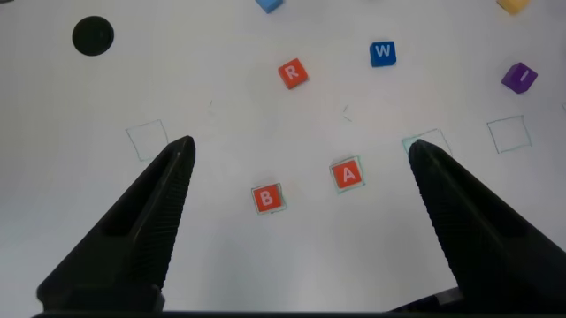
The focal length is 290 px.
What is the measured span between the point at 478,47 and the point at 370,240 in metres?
0.316

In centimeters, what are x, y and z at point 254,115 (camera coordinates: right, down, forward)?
(-3.2, -5.9, 39.4)

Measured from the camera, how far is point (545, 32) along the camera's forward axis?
16.00 inches

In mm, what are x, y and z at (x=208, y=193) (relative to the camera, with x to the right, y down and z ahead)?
(-94, 48, 384)

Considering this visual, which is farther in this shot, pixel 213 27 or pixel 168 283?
pixel 213 27

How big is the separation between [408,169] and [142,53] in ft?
1.321

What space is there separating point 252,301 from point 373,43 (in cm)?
38.1

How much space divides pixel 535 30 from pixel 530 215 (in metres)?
0.264

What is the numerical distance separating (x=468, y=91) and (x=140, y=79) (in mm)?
460

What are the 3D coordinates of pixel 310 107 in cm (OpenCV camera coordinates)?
(4.6, -7.0, 39.5)

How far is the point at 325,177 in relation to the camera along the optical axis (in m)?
0.387

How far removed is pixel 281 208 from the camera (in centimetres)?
38.3

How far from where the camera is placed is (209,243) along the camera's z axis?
379 millimetres

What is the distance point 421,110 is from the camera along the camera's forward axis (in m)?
0.395

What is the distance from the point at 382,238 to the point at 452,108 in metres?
0.207

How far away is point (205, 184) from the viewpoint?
386 mm

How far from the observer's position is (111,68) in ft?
1.307

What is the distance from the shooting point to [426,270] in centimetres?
37.7

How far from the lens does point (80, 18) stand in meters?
0.404

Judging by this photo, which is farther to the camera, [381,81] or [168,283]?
[381,81]
